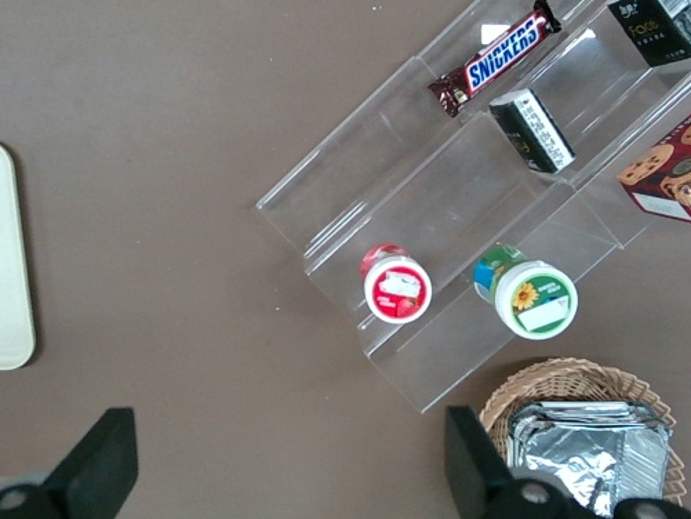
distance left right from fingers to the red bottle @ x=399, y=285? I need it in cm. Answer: 6.8 cm right
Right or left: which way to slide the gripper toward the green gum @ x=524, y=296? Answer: Right
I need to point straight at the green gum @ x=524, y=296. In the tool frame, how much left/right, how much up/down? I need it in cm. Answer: 14.8 cm right, 2.2 cm down
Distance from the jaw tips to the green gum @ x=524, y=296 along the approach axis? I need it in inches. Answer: 8.6 in
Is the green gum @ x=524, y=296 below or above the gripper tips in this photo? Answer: Above
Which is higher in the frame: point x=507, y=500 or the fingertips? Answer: The fingertips
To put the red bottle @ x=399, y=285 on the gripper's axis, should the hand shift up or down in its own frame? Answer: Down
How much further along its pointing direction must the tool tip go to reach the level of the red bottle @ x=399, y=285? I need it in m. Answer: 0.280 m
